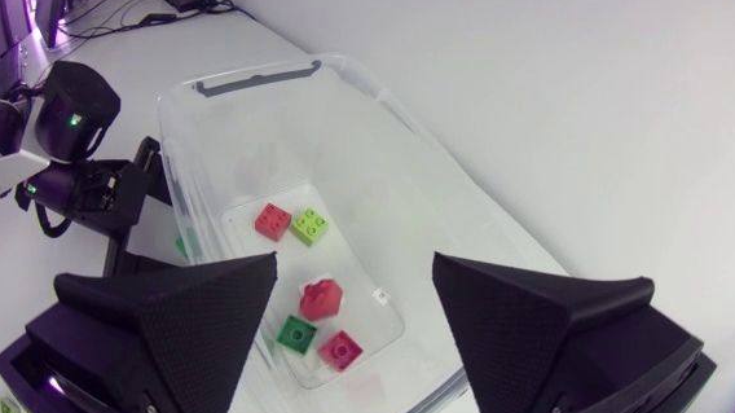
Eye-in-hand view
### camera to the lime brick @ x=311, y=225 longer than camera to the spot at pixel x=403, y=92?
no

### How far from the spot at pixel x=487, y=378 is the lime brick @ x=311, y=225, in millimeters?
~278 mm

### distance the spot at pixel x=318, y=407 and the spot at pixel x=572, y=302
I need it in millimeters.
~282 mm

